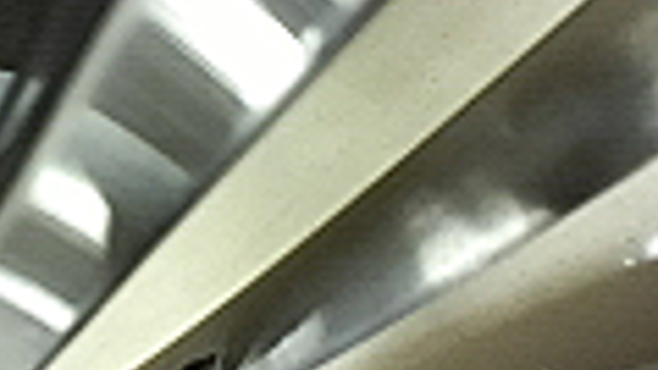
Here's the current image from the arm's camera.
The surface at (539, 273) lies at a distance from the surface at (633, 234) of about 12 cm.
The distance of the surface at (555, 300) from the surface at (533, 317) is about 4 cm.
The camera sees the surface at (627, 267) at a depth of 67 cm.
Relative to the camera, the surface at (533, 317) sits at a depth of 73 cm.
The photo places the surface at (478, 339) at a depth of 77 cm.
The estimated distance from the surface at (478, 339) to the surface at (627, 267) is 23 cm.
